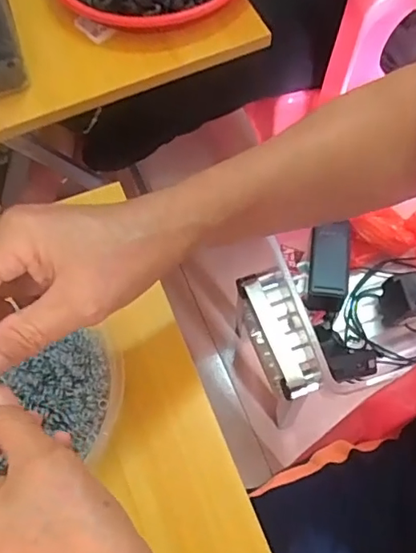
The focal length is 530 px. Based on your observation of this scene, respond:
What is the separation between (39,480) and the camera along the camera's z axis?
21.9cm

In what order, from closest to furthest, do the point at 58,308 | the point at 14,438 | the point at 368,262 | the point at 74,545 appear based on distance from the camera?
1. the point at 74,545
2. the point at 14,438
3. the point at 58,308
4. the point at 368,262

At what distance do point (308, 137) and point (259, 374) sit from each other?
645 mm

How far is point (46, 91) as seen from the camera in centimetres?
60.0

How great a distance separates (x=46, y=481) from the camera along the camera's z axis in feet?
0.718

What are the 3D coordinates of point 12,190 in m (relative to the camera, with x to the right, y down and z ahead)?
(-0.377, -0.162, 1.037)

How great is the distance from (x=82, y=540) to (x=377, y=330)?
2.004 feet

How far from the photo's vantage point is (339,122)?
33.0 centimetres

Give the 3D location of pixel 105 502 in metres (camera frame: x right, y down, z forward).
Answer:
(-0.045, 0.099, 0.223)

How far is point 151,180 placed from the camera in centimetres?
107.4

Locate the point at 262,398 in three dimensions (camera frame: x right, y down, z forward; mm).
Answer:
(95, 214, 911)

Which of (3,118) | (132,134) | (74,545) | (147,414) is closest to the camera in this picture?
(74,545)

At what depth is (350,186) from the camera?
354 mm

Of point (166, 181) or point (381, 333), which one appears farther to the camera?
point (166, 181)

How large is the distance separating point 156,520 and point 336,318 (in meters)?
0.459

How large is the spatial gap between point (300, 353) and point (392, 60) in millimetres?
424

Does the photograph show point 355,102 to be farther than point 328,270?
No

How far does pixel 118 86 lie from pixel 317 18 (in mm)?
353

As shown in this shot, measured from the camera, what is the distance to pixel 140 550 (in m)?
0.218

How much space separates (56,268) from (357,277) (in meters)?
0.609

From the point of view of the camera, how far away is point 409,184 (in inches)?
14.28

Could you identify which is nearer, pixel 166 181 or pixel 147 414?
pixel 147 414

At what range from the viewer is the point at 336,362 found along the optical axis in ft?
2.182
